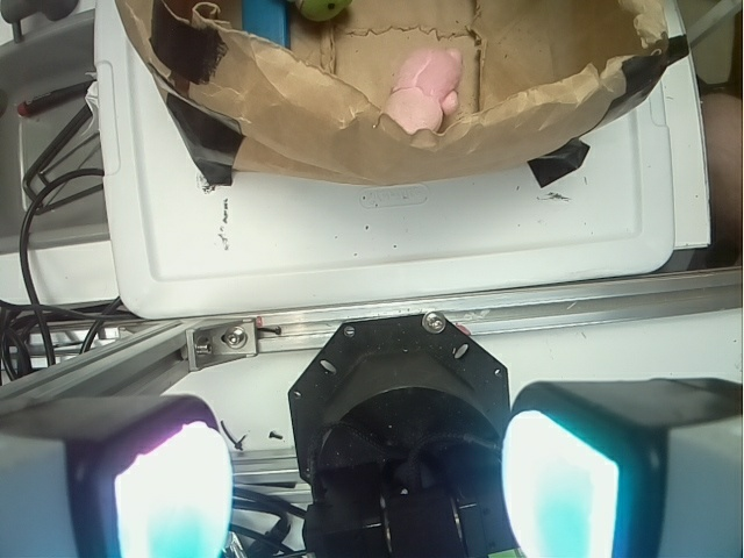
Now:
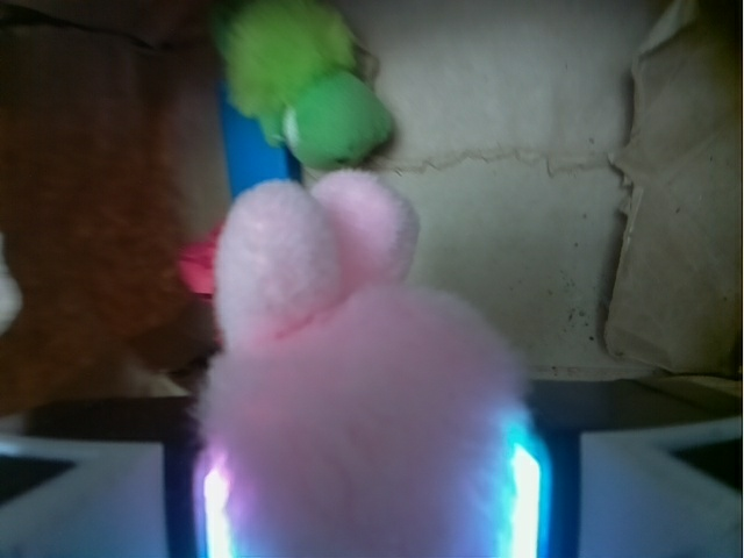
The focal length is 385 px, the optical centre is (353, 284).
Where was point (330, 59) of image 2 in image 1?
out of view
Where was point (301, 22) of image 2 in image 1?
out of view
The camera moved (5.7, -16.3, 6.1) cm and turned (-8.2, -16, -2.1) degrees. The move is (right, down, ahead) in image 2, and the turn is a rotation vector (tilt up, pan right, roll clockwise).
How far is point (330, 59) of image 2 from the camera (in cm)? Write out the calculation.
In image 1: out of view, so can't triangulate
Estimated depth ~ 13.3 cm
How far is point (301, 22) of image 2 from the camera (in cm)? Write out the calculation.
In image 1: out of view, so can't triangulate
Estimated depth ~ 12.9 cm
